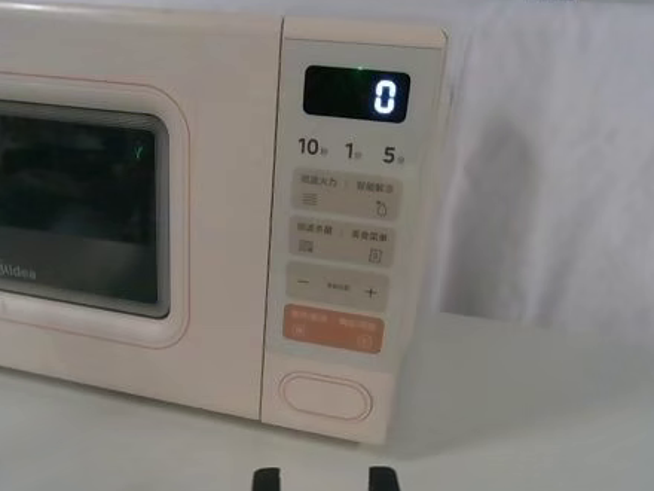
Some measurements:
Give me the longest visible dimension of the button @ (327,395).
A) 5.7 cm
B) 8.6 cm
A)
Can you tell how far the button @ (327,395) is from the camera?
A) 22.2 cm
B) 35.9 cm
B)
